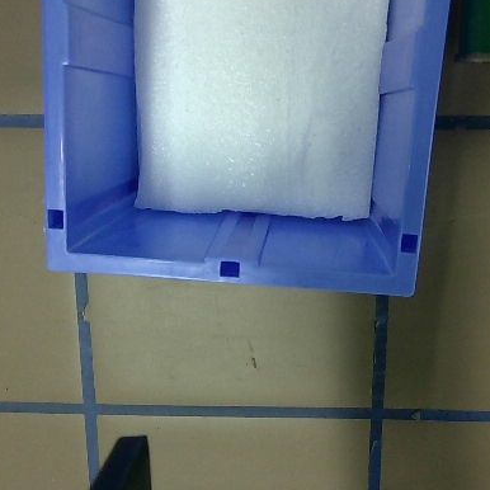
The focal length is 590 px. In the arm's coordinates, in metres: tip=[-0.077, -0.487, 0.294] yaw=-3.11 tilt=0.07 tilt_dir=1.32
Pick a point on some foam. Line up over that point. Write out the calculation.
Foam: at (259, 26)
Going straight down, the gripper lands at: (309, 290)
Gap right in the picture ≈ -0.029 m
Gap up in the picture ≈ 0.153 m
Picture right, in the arm's axes = (cos(yaw), sin(yaw)) = (cos(-3.11), sin(-3.11)) = (-1.000, -0.032)
Picture up, in the arm's axes = (-sin(yaw), cos(yaw)) = (0.032, -1.000)
Move = gap right * picture right + gap up * picture up = -0.029 * (-1.000, -0.032) + 0.153 * (0.032, -1.000) = (0.034, -0.152) m
Target = tip + move = (-0.077, -0.487) + (0.034, -0.152) = (-0.043, -0.639) m
Distance to move = sqrt(0.034^2 + (-0.152)^2) = 0.156 m
Lined up already (within 0.02 m)? 0.156 >= 0.02, so no
